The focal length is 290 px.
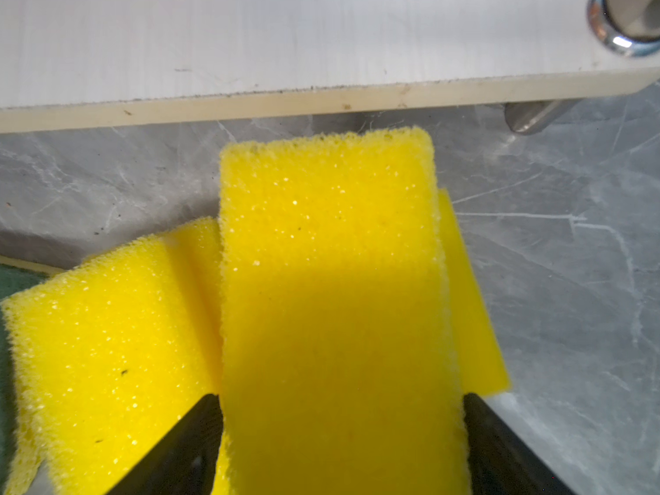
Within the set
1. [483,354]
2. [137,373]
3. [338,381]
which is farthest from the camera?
[137,373]

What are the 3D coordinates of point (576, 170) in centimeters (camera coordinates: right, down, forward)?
(13.9, -4.0, 15.8)

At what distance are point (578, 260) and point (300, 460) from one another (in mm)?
169

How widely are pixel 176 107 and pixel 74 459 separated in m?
0.135

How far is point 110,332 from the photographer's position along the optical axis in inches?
4.93

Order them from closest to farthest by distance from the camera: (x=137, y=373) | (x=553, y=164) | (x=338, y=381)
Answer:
(x=338, y=381) < (x=137, y=373) < (x=553, y=164)

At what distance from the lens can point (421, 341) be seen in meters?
0.079

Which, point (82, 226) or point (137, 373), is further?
point (82, 226)

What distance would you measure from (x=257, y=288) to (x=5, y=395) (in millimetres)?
161

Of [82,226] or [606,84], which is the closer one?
[606,84]

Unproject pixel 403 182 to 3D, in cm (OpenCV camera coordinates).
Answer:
(2.1, -1.7, 8.1)

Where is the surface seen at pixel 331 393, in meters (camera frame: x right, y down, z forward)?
(0.000, 0.036, 0.078)

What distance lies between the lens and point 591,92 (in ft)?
0.351

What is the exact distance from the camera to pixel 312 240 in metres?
0.081

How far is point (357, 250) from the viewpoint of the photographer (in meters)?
0.081

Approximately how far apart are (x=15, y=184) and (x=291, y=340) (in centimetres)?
21.0

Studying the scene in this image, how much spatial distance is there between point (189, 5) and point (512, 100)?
127 millimetres

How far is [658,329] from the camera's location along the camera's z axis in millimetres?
149

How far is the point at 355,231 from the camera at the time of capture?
8.1 cm

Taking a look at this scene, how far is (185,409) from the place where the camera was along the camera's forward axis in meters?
0.121

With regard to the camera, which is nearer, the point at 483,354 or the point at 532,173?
the point at 483,354

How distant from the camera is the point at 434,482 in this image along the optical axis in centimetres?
7.5

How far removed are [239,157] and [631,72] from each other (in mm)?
138
